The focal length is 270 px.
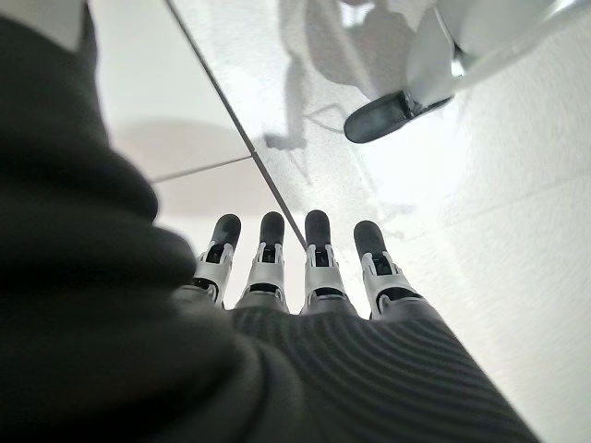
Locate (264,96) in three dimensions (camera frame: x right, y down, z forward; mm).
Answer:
(-14, -246, 529)

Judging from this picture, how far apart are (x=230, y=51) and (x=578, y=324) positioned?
86.8 centimetres

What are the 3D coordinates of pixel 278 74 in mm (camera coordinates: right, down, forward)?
(13, -280, 513)

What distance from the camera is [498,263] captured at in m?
0.532

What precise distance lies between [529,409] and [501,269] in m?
0.359

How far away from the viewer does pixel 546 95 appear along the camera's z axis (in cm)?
43.9

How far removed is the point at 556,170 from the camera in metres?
0.466

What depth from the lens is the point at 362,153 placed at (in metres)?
0.526

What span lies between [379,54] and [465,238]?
0.378 metres

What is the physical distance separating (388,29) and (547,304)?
0.602 metres

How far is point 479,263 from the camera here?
0.540m

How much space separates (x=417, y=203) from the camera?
0.533 meters

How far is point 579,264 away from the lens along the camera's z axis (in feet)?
1.633

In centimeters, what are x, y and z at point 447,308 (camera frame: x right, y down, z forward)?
(37.3, 18.0, 58.0)

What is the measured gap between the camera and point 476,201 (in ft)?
1.672

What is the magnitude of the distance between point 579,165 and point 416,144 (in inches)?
10.61

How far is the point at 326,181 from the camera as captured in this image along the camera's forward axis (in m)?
0.553

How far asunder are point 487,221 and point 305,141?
376mm
